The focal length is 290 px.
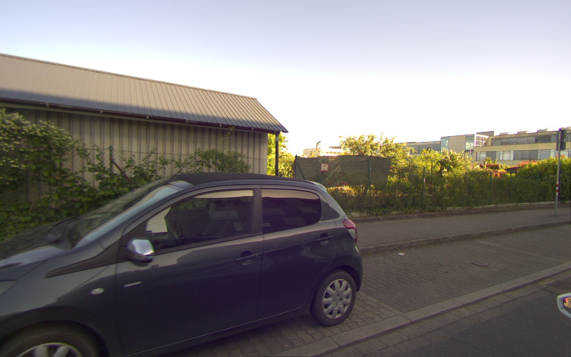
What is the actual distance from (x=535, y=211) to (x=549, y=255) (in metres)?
7.58

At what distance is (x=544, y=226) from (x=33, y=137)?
13.0 metres

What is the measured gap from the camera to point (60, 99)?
519cm

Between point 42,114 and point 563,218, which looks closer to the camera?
point 42,114

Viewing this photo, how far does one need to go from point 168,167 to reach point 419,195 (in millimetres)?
7840

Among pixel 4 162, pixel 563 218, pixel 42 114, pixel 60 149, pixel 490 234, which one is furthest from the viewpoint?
pixel 563 218

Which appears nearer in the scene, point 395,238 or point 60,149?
point 60,149

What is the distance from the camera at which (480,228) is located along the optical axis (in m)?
7.78

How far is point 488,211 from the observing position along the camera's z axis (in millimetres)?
11100

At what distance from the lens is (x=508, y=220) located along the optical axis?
9.22 meters

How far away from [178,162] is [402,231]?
5145 millimetres

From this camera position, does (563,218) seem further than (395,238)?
Yes

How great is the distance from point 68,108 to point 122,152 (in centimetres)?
109

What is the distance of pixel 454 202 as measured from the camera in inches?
428

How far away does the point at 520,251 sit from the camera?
6.15 m

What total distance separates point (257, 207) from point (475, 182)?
40.9 feet

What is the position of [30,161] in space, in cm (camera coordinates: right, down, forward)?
(-416, -30, 473)

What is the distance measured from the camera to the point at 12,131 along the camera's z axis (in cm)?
442

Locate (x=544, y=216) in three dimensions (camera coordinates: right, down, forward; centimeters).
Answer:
(923, 123, 1050)

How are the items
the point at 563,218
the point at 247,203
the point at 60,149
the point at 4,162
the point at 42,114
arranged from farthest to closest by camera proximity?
the point at 563,218 > the point at 42,114 > the point at 60,149 > the point at 4,162 > the point at 247,203

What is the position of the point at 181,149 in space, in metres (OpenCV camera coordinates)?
(-2.39, -0.67, 6.60)

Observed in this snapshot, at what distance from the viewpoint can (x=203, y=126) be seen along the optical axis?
6.87m

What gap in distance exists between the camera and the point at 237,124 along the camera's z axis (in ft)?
22.1
